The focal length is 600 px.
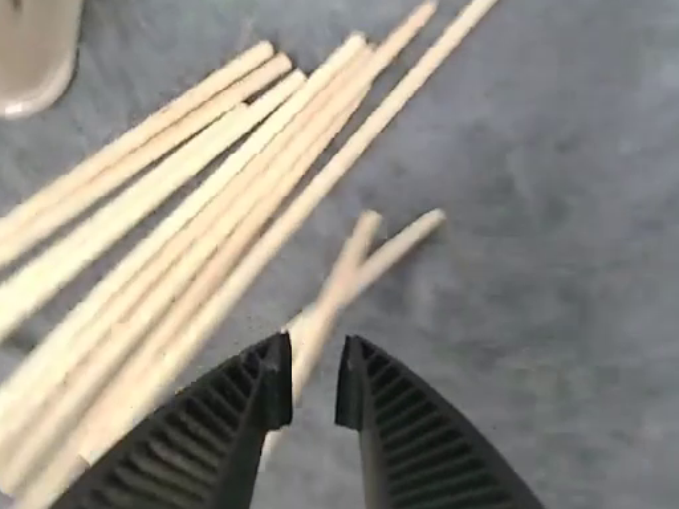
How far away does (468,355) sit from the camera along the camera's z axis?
0.184 meters

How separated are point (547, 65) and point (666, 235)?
0.208 feet

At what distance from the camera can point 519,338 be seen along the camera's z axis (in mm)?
185

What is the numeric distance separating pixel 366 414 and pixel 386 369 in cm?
1.3

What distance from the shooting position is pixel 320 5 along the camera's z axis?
0.186 meters

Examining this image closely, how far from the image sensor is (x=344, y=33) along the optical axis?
186 mm

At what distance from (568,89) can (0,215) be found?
0.579 feet

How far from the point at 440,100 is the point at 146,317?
0.111 m

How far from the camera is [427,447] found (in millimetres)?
97

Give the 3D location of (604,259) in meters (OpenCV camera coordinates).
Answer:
(0.080, 0.001, 0.187)

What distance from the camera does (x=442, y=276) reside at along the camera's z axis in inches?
7.27

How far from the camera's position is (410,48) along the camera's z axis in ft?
0.614

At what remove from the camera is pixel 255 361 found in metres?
0.120

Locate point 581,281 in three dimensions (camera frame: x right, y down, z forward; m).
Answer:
(0.073, 0.008, 0.186)

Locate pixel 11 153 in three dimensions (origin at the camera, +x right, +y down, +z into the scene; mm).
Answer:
(-99, -31, 179)

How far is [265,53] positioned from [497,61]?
7.1 cm

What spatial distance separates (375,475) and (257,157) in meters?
0.112

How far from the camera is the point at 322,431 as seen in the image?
0.181m
